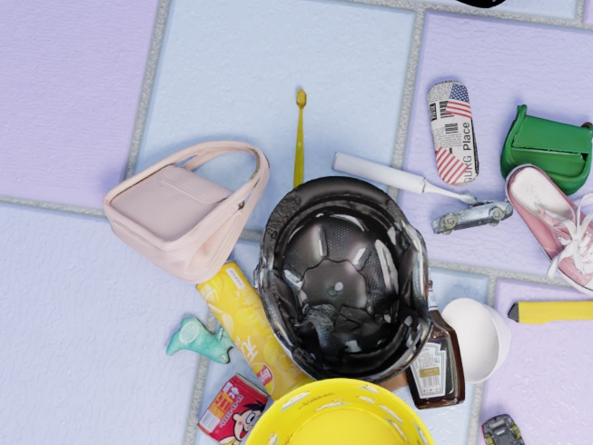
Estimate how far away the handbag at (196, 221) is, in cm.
119.0
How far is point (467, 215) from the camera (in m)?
1.187
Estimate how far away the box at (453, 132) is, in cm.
123.6
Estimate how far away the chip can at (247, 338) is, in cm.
116.5
